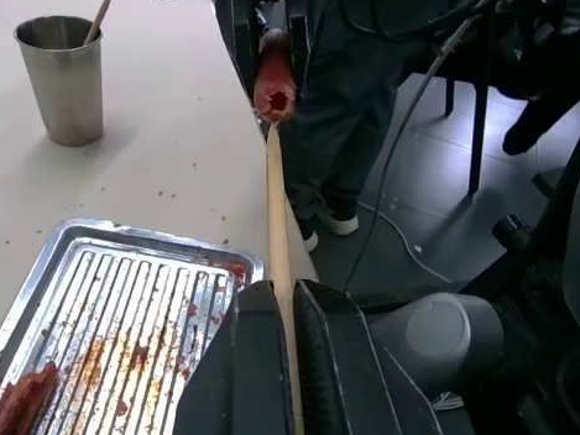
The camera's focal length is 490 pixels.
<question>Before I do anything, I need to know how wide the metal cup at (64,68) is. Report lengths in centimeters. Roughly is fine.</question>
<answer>5</answer>
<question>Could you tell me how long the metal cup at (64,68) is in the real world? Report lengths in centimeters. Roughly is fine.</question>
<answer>10</answer>
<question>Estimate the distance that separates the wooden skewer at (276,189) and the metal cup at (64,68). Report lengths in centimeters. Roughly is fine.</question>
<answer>29</answer>
